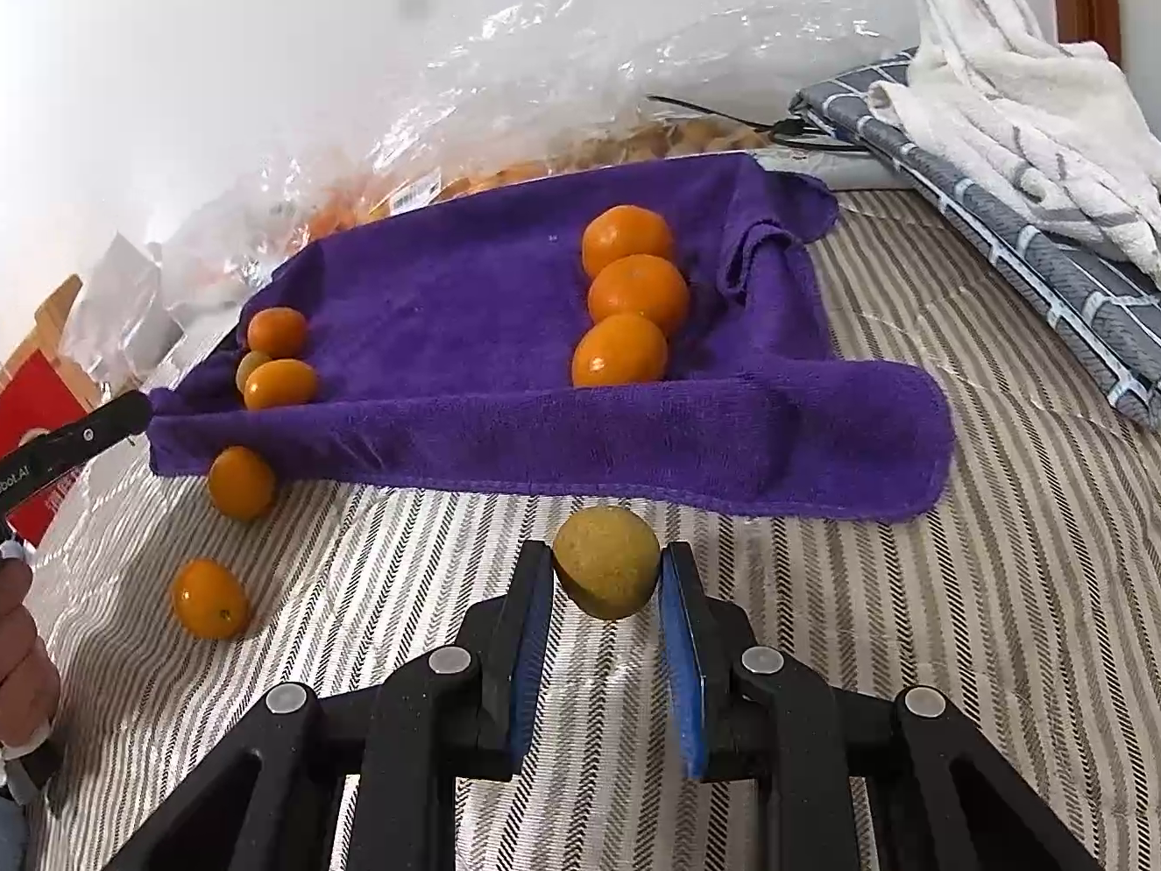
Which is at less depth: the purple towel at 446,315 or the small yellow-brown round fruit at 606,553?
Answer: small yellow-brown round fruit
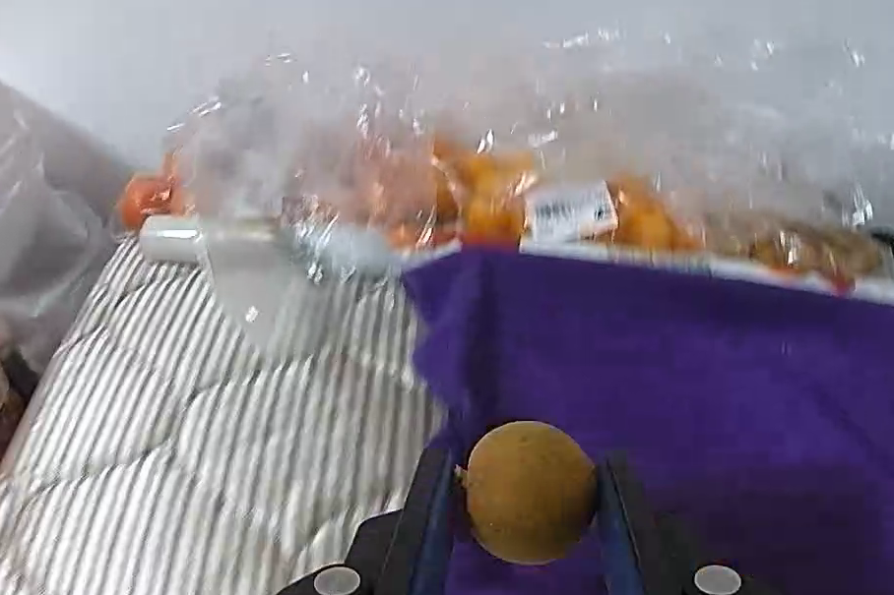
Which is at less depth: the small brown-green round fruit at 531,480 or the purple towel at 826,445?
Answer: small brown-green round fruit
